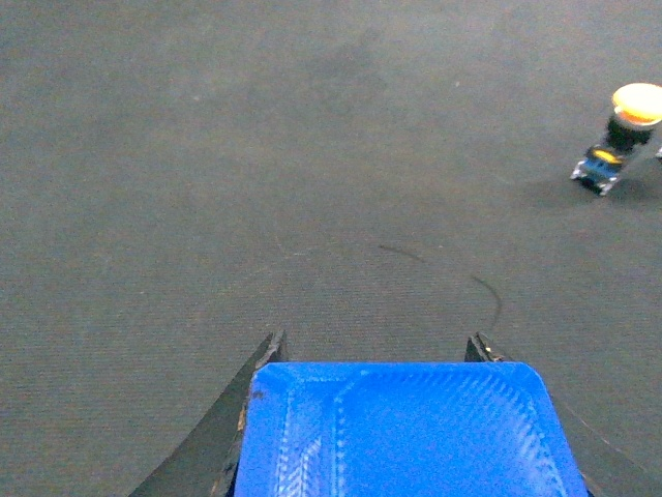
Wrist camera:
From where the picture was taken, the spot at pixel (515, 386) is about 7 cm away.
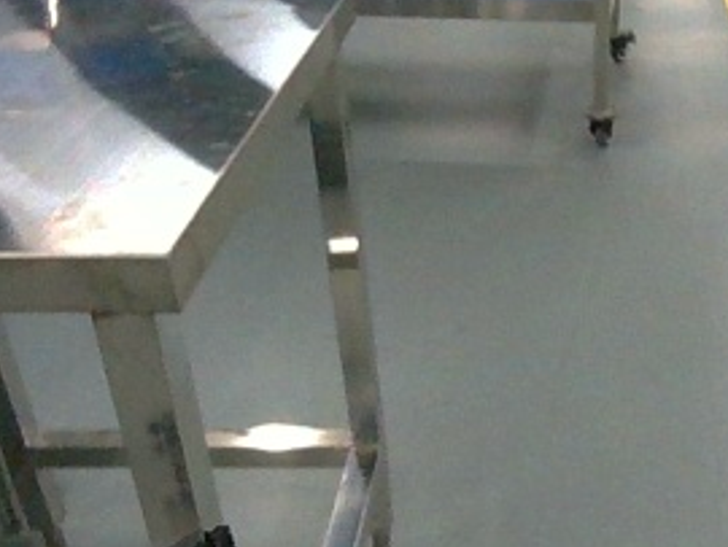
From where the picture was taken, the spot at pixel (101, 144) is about 82 cm away.
